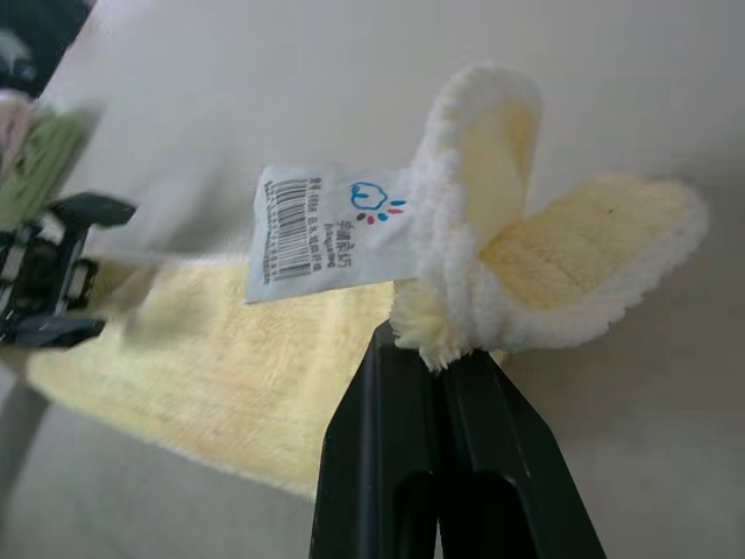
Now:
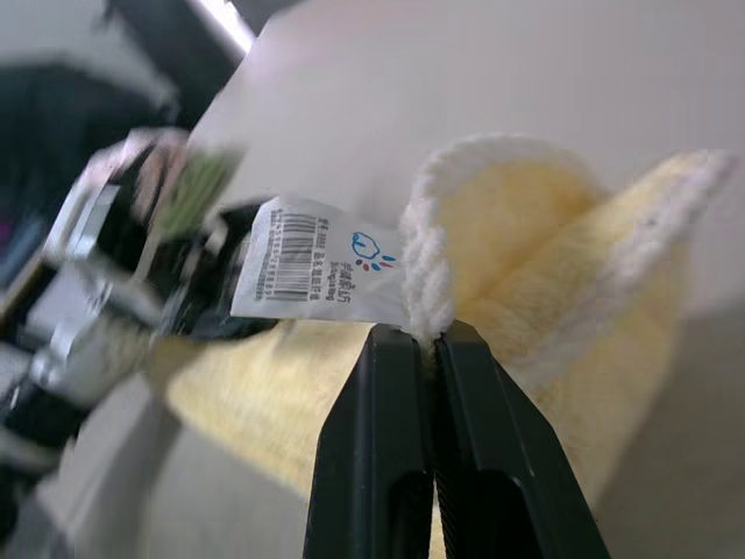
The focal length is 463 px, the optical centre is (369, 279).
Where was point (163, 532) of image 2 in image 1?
[35, 513]
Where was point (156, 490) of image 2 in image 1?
[26, 474]
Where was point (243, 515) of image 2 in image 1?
[114, 479]
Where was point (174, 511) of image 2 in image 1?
[45, 490]
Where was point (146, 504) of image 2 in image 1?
[15, 490]
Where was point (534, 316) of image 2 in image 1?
moved
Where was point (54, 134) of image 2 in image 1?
out of view
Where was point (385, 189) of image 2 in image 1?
[239, 139]
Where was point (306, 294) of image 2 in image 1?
moved
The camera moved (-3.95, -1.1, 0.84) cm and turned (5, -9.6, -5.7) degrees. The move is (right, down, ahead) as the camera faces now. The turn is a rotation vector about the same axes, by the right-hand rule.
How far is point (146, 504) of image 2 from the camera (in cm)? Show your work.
In image 1: (15, 490)
Lens distortion: small
With the camera's turn undone = (15, 490) rotated by (-5, 9.6, 5.7) degrees = (95, 484)
Parallax in x = 95 − 146 = -51 px
Pixels from centre = 95 − 369 = -274 px
Depth = (focal length × move right − pixels from centre × move ahead) ÷ parallax = (463 × (-3.95) − (-274) × 0.84) ÷ (-51) = (-1828.85 − (-230.16)) ÷ (-51) = -1598.69 ÷ (-51) = 31.3 cm
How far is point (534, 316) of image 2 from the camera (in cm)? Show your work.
In image 1: it moved, so can't triangulate
Depth by eye ≈ 11.8 cm
